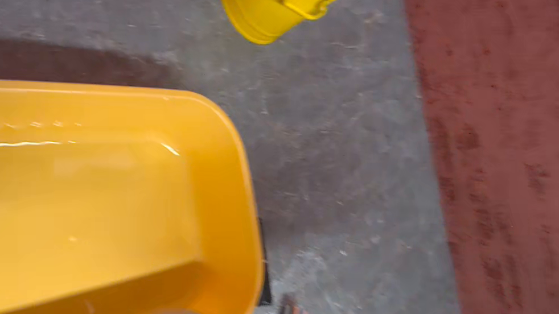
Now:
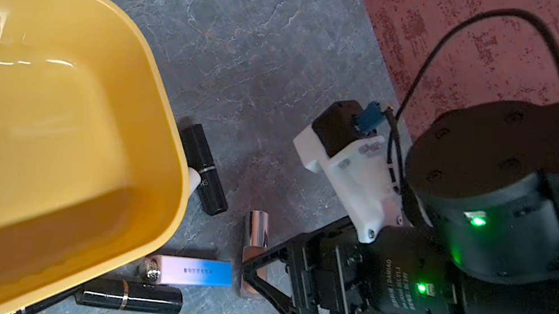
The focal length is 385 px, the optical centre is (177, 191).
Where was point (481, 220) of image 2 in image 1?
moved
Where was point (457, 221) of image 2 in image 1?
moved
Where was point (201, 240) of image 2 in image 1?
out of view
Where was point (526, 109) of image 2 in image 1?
moved
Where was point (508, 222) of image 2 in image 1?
moved
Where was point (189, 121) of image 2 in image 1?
hidden
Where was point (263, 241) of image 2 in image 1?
out of view
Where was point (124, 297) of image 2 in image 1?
out of view
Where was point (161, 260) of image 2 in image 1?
out of view
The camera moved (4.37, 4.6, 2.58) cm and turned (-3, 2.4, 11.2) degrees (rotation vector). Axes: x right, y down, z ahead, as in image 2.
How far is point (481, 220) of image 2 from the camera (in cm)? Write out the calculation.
Match in image 1: it moved, so can't triangulate
Depth ≈ 16.5 cm
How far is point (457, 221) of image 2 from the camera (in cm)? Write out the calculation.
Match in image 1: it moved, so can't triangulate
Depth ≈ 17.1 cm
